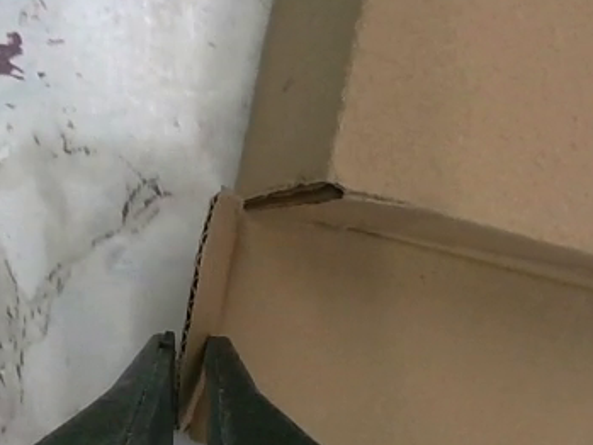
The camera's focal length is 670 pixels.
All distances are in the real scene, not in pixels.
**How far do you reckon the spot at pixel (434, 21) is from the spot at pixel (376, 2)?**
The real-world distance between the spot at pixel (434, 21) and the spot at pixel (376, 2) is approximately 1.0 cm.

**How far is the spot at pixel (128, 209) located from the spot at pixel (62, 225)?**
Straight-line distance, the spot at pixel (128, 209) to the spot at pixel (62, 225): 1.6 cm.

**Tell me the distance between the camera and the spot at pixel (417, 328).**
Looking through the camera, the spot at pixel (417, 328) is about 16.9 cm away.

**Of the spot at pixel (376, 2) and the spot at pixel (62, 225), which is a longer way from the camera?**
Comparing how far the spot at pixel (376, 2) and the spot at pixel (62, 225) are from the camera, the farther is the spot at pixel (62, 225).

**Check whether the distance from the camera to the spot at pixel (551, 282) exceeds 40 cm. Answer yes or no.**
no

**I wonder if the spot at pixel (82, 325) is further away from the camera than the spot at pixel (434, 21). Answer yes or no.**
yes

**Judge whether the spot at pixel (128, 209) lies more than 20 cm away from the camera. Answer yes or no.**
no

